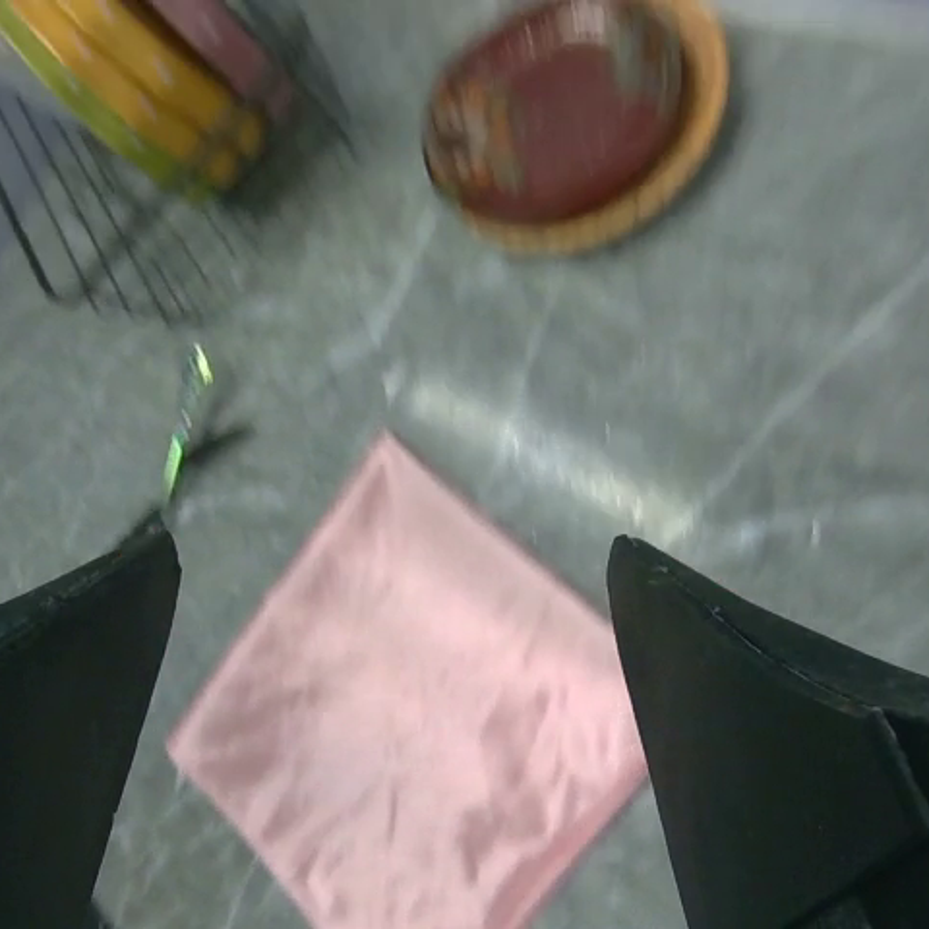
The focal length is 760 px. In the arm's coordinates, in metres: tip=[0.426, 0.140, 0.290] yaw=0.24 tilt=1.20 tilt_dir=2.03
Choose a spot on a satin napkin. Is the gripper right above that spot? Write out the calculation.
Satin napkin: at (411, 734)
Going straight down, the gripper lands at: (674, 627)
Offset right in the image ≈ -0.152 m
Offset up in the image ≈ -0.057 m
Image right, in the arm's axes = (cos(yaw), sin(yaw)) = (cos(0.24), sin(0.24)) = (0.971, 0.238)
Image up, in the arm's axes = (-sin(yaw), cos(yaw)) = (-0.238, 0.971)
Move = offset right × image right + offset up × image up = -0.152 × (0.971, 0.238) + (-0.057) × (-0.238, 0.971) = (-0.134, -0.092) m
Target = tip + move = (0.426, 0.140) + (-0.134, -0.092) = (0.292, 0.048) m
Length of the move = √((-0.134)² + (-0.092)²) = 0.163 m
Lined up (within 0.02 m)? 0.163 ≥ 0.02, so no
